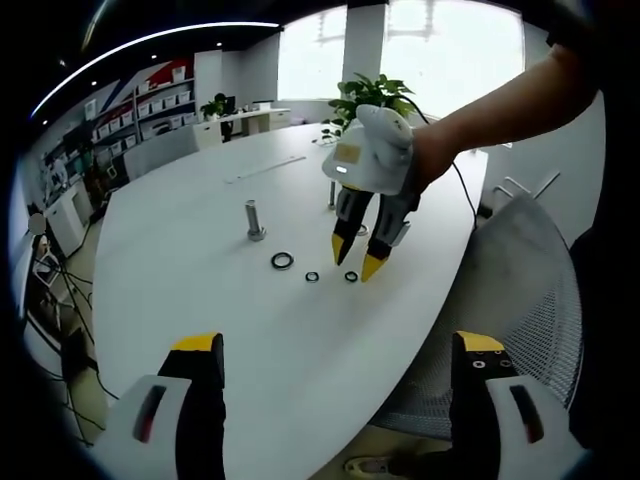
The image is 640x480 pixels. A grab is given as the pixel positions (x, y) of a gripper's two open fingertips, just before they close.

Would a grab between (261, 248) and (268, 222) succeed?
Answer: No

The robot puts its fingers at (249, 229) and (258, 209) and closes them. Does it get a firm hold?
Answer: Yes

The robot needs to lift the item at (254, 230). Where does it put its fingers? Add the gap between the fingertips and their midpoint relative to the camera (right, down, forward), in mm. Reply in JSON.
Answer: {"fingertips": [[237, 219], [270, 217]], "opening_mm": 58, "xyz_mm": [-127, -43, 326]}

